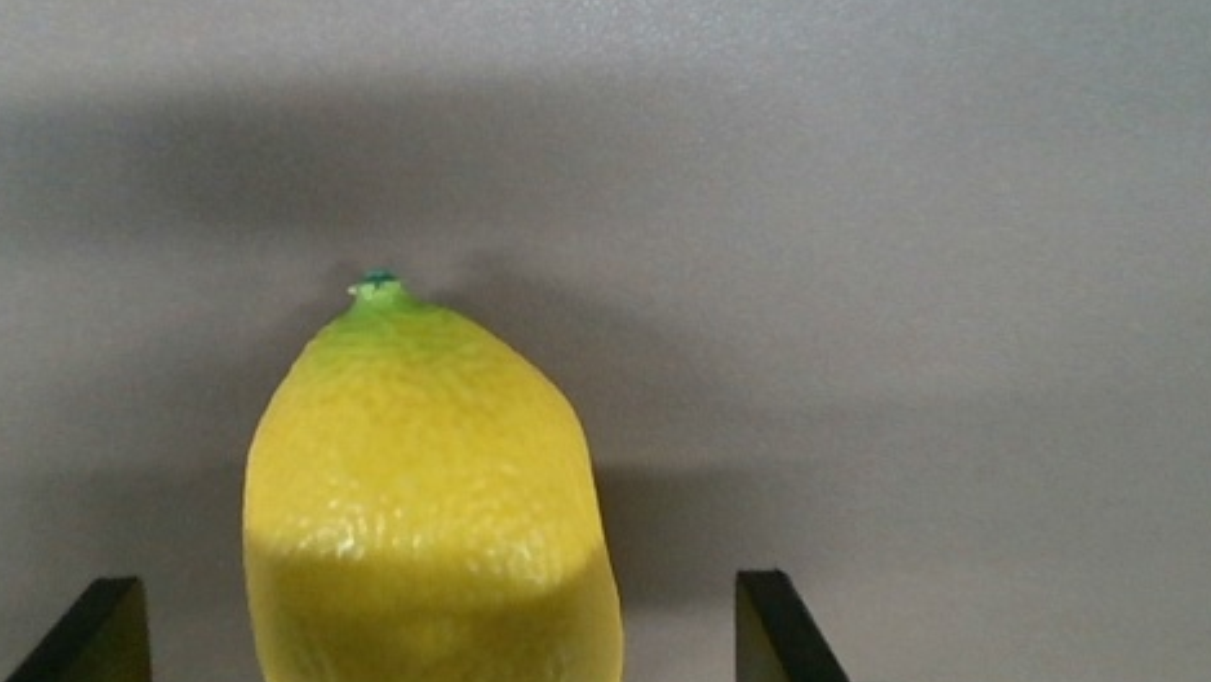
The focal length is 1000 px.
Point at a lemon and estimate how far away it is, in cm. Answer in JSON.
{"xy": [432, 592], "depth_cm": 14.0}
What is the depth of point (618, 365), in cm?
19.4
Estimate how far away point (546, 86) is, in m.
0.18
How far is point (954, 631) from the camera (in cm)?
20.4
